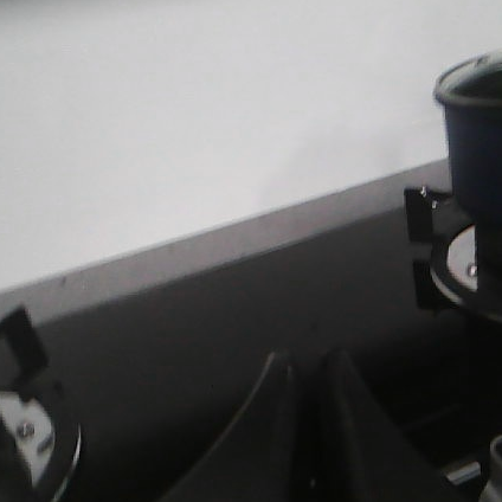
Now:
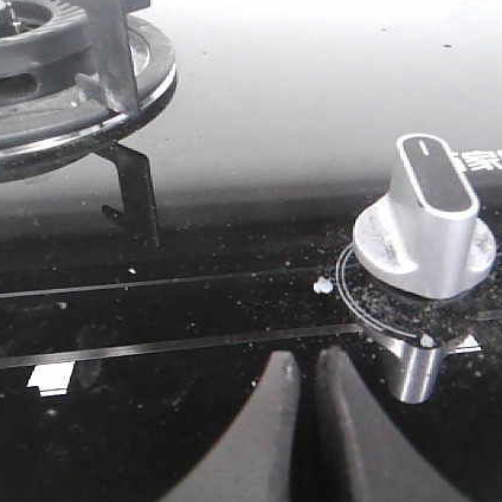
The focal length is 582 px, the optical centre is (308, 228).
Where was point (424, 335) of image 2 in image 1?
out of view
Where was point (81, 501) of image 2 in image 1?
out of view
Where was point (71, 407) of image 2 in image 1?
out of view
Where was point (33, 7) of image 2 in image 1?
out of view
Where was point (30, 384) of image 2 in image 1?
out of view
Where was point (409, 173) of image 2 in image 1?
out of view
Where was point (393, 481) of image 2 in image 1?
on the gripper
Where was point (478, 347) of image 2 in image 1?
out of view
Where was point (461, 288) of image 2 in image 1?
out of view
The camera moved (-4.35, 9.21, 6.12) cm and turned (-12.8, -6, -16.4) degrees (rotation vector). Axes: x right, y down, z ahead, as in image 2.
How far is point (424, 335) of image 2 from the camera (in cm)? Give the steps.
Match in image 1: out of view, so can't triangulate
Estimated depth ≈ 16.3 cm
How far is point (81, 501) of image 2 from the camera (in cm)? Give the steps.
Match in image 1: out of view, so can't triangulate
Estimated depth ≈ 12.7 cm
